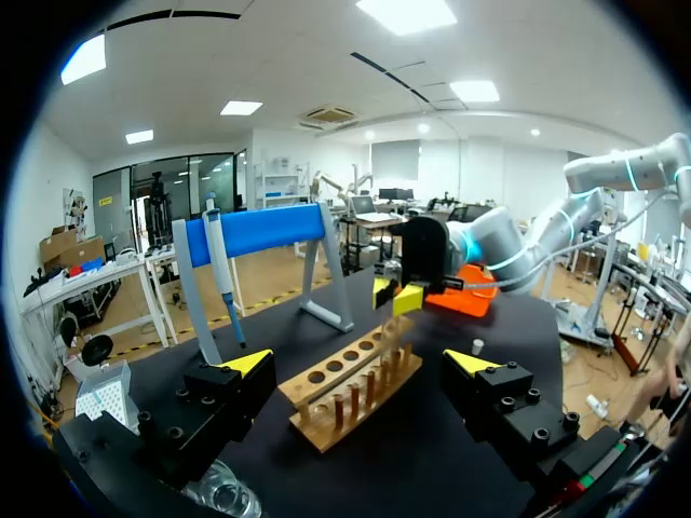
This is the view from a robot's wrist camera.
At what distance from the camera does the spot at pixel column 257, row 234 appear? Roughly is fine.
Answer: 0.35 m
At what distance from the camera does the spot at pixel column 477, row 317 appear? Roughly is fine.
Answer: 0.53 m
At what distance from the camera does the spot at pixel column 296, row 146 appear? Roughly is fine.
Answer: 4.59 m
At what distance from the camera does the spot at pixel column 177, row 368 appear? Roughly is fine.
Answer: 0.32 m
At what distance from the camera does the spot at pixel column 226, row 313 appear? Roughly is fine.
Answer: 1.94 m
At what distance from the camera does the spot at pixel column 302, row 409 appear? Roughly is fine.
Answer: 0.24 m
